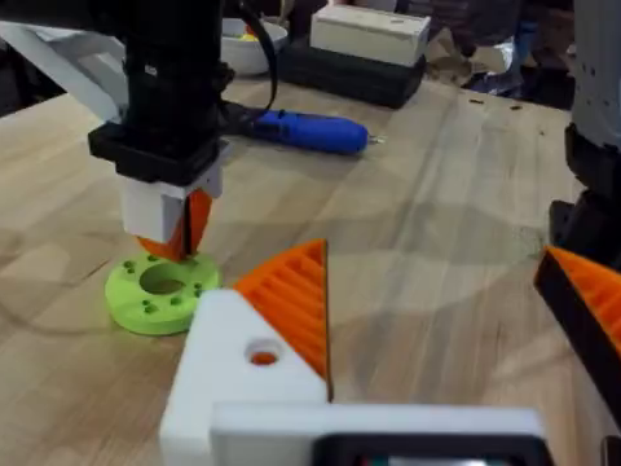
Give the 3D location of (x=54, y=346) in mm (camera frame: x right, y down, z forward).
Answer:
(-183, 81, 341)

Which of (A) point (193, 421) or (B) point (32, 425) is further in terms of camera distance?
(B) point (32, 425)

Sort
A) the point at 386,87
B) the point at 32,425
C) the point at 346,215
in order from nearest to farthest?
the point at 32,425 → the point at 346,215 → the point at 386,87

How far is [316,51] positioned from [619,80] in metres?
0.56

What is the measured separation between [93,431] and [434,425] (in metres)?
0.26

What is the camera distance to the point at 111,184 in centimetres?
52.2

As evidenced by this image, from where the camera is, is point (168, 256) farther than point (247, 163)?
No

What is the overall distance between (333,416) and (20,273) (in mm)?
385

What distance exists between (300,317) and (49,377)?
0.25m

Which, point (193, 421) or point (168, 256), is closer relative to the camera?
point (193, 421)

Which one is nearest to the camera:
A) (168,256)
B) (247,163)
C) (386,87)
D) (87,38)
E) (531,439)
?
(531,439)

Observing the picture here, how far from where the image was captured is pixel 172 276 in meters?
0.40

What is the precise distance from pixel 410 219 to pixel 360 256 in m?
0.10

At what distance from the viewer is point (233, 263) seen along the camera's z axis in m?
0.43

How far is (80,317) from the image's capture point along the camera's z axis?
1.197ft

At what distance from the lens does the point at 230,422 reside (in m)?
0.10

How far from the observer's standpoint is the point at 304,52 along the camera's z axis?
0.81m

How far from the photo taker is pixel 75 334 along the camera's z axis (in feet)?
1.15

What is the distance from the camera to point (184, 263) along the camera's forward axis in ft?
1.29

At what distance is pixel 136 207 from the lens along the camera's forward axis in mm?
323

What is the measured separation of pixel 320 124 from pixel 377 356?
344 mm

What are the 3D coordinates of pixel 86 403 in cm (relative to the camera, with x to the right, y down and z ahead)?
(-14.5, 11.0, 30.7)

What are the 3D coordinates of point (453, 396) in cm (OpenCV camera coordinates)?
(10.3, 11.7, 33.4)
